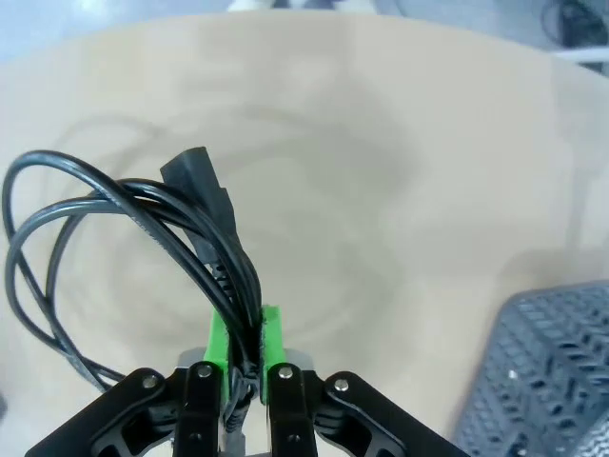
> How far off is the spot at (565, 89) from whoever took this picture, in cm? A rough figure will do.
17 cm
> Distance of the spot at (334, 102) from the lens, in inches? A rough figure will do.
7 in
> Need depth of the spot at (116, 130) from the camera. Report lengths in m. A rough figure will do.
0.17 m
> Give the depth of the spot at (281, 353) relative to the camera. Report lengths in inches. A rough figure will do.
4 in
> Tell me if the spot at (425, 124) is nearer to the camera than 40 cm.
Yes
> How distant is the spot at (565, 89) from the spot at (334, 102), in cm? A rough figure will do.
16 cm
